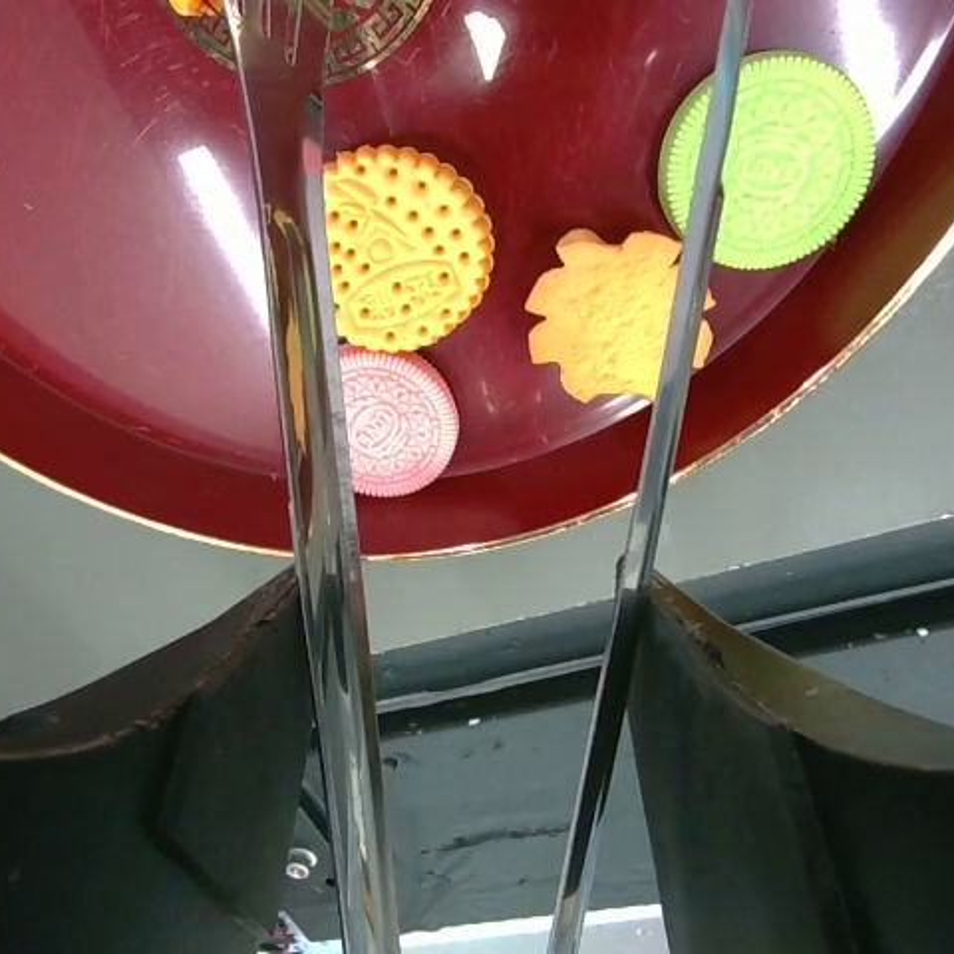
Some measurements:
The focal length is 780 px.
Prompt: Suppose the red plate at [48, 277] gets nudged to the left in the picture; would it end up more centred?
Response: no

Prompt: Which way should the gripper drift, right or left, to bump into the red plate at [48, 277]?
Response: left

